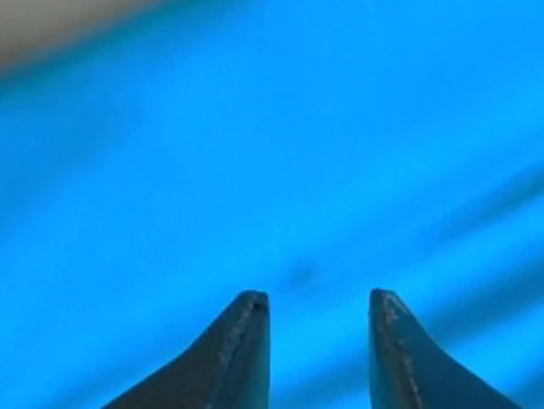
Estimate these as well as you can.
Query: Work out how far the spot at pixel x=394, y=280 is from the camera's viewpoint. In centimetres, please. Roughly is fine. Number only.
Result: 25
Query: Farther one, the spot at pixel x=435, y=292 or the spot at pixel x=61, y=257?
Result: spot at pixel x=435, y=292
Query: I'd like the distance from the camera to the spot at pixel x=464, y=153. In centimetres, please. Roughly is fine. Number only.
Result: 23
